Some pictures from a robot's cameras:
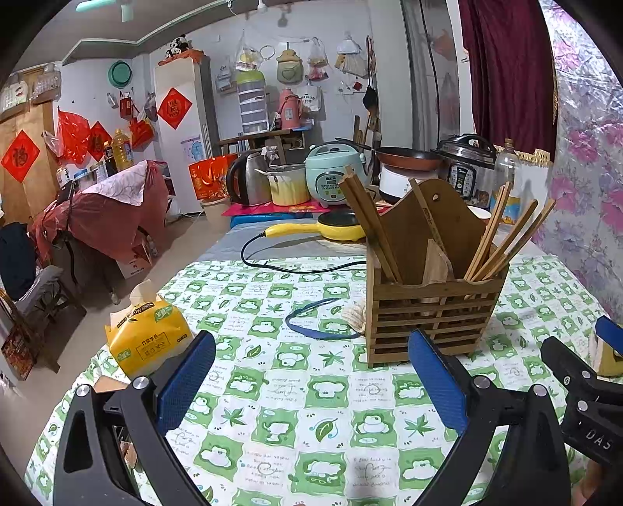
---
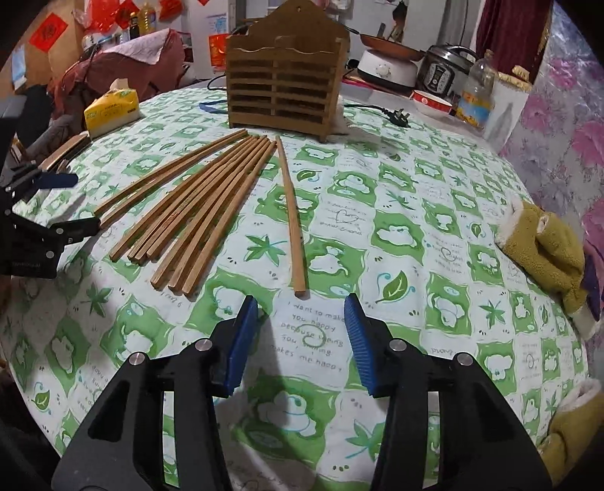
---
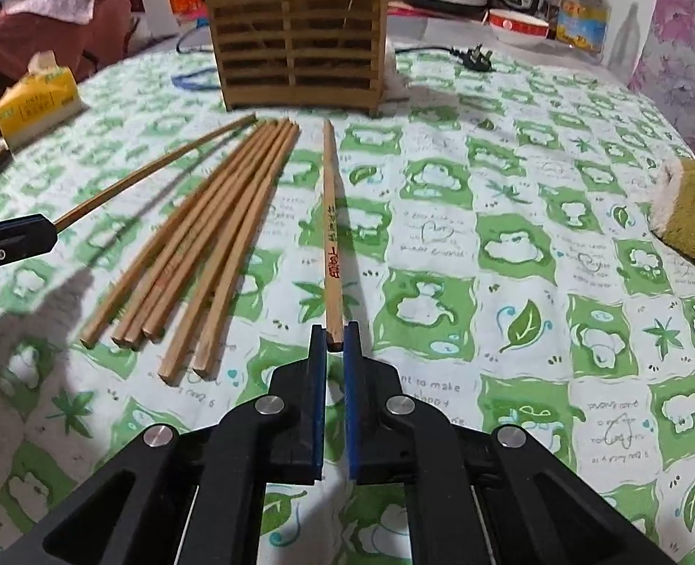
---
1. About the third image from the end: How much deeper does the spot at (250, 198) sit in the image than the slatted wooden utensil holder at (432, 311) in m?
0.728 meters.
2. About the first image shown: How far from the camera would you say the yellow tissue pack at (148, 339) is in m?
0.239 meters.
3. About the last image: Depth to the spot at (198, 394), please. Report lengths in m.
0.130 meters.
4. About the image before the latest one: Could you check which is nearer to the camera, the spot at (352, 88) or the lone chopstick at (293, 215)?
The lone chopstick at (293, 215).
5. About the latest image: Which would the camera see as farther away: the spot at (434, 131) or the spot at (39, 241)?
The spot at (434, 131).
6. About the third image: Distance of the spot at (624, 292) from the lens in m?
0.155 meters.
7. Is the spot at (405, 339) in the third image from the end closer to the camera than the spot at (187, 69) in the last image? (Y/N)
Y.
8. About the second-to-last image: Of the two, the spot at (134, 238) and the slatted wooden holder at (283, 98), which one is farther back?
The slatted wooden holder at (283, 98).
